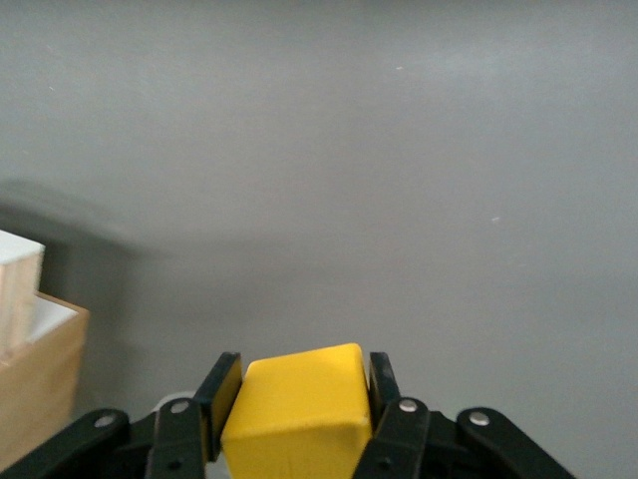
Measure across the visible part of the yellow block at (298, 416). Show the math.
Physical size ≈ 4.9 cm
Edges: (226, 425), (368, 409)
Size in pixels = sqrt((368 - 226)^2 + (425 - 409)^2) = 143 px
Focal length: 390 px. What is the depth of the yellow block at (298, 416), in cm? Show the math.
Depth = focal length * physical size / size in pixels = 390 * 4.9 / 143 = 13.4 cm
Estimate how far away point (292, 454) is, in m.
0.128
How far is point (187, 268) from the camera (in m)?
0.641
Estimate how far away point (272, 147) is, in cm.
57.0
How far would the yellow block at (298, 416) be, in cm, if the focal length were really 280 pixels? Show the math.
Depth = focal length * physical size / size in pixels = 280 * 4.9 / 143 = 9.6 cm
